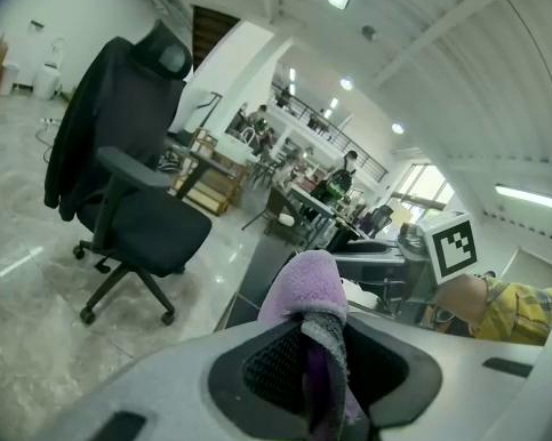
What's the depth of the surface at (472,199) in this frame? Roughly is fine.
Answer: Somewhere near 88 in.
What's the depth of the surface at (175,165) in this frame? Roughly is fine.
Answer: Somewhere near 94 in.
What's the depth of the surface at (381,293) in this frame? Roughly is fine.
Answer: Somewhere near 7 in.
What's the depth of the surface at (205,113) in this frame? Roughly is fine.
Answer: Somewhere near 109 in.
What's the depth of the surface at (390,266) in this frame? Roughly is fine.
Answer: Somewhere near 6 in.
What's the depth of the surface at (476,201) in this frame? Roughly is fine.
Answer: Somewhere near 88 in.
